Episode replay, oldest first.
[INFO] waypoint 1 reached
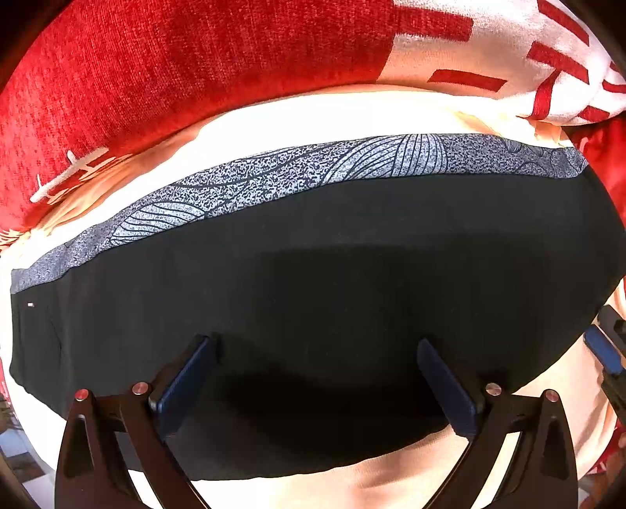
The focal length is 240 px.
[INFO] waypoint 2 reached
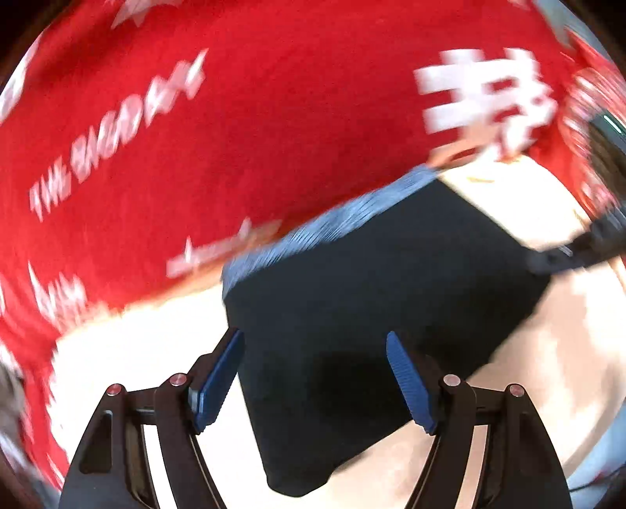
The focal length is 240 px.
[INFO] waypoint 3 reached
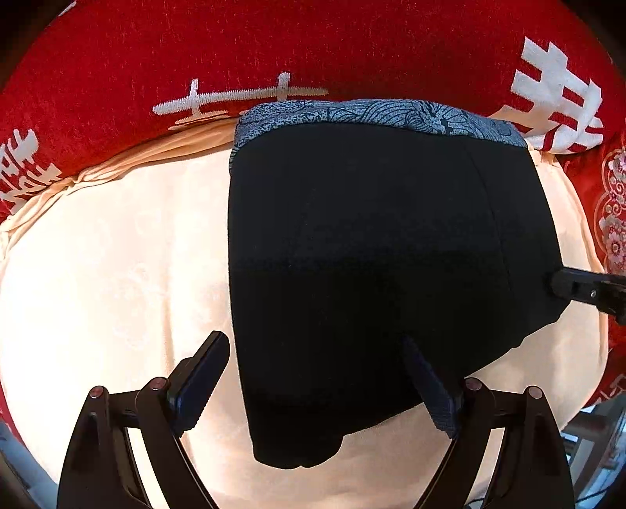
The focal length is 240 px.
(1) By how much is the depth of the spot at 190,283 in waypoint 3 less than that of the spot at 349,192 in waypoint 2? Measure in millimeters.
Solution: 106 millimeters.
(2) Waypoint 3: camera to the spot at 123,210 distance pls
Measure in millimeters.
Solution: 214 millimeters.
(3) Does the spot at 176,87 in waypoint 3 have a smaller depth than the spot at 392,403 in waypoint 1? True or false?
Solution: False.
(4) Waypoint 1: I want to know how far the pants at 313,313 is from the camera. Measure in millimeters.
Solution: 136 millimeters.
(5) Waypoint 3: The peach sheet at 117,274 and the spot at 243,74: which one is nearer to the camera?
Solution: The spot at 243,74.
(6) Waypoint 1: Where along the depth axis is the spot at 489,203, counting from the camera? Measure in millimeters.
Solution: 124 millimeters.
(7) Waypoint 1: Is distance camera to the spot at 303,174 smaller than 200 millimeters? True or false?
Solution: True.
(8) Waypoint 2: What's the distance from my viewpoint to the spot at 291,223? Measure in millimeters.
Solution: 328 millimeters.
